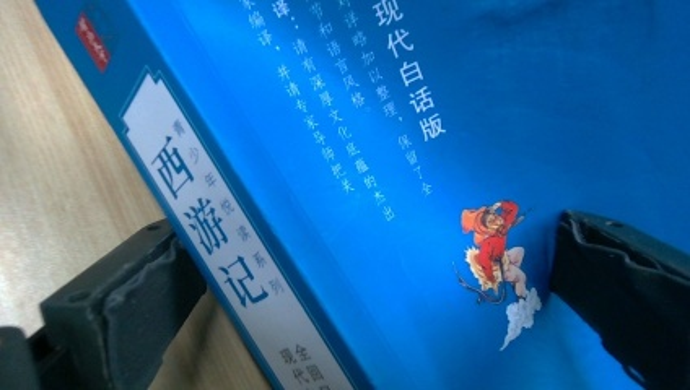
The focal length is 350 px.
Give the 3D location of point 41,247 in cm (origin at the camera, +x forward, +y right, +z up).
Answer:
(9.4, -8.1, -1.4)

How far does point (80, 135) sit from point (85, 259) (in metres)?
0.04

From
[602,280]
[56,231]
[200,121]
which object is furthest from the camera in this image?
[56,231]

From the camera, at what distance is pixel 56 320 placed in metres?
0.05

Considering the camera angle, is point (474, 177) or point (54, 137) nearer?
point (474, 177)

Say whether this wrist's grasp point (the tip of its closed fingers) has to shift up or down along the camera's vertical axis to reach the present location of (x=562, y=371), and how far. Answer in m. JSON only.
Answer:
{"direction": "down", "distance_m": 0.037}

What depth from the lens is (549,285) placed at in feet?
0.29

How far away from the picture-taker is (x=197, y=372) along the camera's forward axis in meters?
0.09

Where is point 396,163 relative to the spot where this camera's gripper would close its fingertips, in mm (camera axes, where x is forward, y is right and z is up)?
(-40, 2, 15)

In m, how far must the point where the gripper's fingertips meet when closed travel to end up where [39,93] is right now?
0.12

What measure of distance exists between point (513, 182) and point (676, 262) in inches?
1.24

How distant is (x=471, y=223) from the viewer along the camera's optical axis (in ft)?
0.26

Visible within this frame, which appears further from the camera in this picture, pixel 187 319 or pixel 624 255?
pixel 187 319

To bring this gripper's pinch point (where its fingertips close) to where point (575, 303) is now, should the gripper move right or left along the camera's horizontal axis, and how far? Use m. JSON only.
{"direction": "right", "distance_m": 0.044}

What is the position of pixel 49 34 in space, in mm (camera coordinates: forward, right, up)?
(128, -107, 59)

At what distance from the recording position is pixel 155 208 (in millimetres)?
113

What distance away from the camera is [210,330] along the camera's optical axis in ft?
0.33

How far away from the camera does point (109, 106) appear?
0.207 ft

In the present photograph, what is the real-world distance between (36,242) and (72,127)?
4.1 cm

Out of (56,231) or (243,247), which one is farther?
(56,231)

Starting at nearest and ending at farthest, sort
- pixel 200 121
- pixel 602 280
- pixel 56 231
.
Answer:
pixel 200 121 → pixel 602 280 → pixel 56 231

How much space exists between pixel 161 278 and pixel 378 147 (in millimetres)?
49

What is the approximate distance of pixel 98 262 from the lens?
64 millimetres

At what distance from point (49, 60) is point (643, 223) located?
192mm

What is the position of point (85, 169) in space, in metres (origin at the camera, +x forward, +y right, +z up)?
(0.109, -0.081, 0.008)

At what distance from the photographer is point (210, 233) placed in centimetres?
6.1
